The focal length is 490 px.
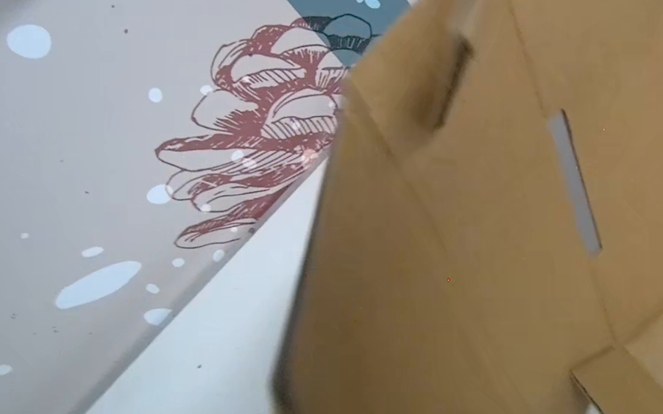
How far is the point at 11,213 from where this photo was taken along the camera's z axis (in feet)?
1.48

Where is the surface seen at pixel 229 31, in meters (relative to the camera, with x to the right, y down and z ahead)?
(-0.080, -0.138, 0.439)

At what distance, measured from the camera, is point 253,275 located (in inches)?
17.70

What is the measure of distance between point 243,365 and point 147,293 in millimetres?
157

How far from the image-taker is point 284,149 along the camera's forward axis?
1.648ft

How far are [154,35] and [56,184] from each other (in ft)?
0.44

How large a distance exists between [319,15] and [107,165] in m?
0.21

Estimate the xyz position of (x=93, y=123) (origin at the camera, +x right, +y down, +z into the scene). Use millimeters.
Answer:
(-176, -63, 439)

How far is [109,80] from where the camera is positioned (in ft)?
1.40

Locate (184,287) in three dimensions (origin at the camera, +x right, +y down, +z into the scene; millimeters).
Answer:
(-131, 70, 531)

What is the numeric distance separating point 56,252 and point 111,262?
4.0 cm

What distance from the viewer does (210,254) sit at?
1.721 ft

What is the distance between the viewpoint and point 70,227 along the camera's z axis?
18.56 inches

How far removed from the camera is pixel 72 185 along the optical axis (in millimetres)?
456

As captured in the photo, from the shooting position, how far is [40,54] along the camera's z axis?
0.41 metres

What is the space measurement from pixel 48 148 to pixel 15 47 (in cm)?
7.3

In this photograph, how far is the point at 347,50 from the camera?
18.81 inches

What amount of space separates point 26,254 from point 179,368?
0.482ft
